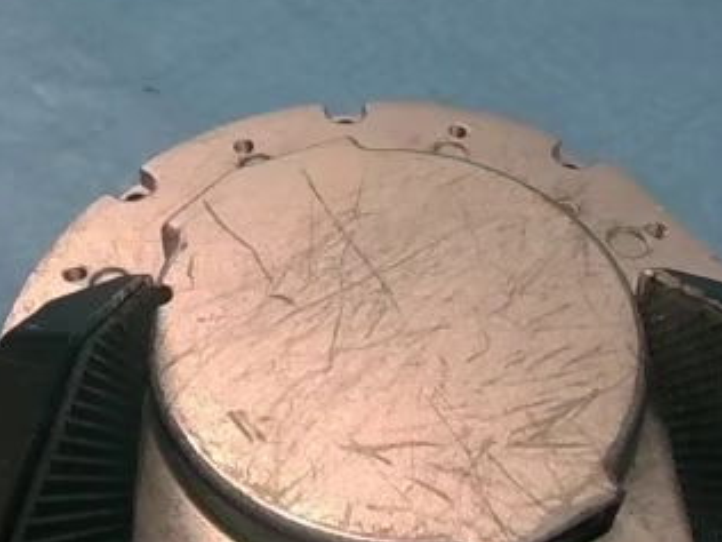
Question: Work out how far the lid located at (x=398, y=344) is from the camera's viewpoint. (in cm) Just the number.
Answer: 9.9

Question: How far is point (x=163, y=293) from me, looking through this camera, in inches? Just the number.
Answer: 4.1

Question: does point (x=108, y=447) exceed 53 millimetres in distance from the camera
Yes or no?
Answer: yes

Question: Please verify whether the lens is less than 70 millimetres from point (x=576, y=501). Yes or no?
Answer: no

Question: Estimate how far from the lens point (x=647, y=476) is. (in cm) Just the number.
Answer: 9.6

